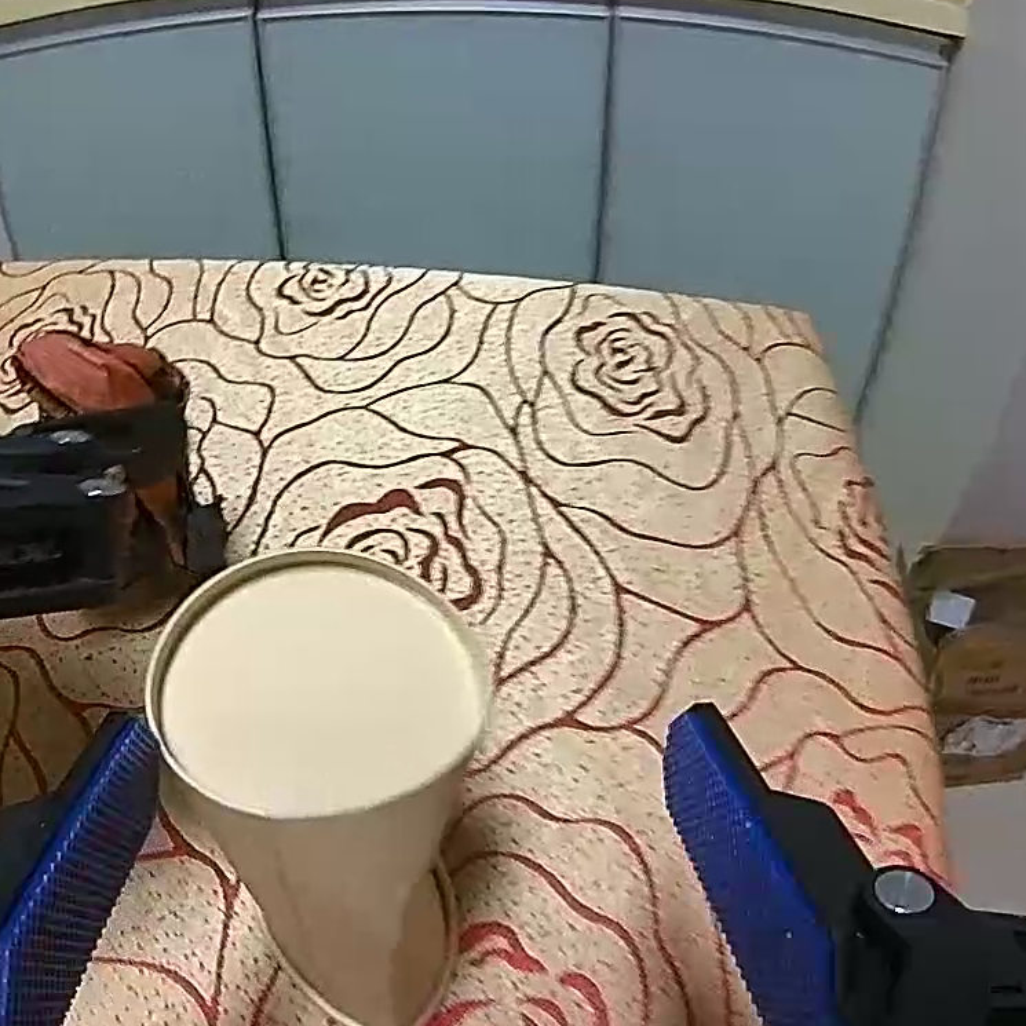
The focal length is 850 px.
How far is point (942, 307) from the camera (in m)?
0.783
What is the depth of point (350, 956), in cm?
13.2
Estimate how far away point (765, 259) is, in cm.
88.6
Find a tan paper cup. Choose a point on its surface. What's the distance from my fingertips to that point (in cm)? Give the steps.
Where the fingertips would meet: at (418, 743), depth ~ 12.9 cm
Tan paper cup: at (316, 696), depth ~ 12.7 cm
Ahead = object depth - fingertip depth = 12.7 - 12.9 = -0.2 cm
Right of the fingertips ~ -1.6 cm
Down from the fingertips ~ -0.8 cm
Distance = sqrt(ahead**2 + right**2 + down**2) = sqrt((-0.2)**2 + (-1.6)**2 + (-0.8)**2) = 1.8 cm
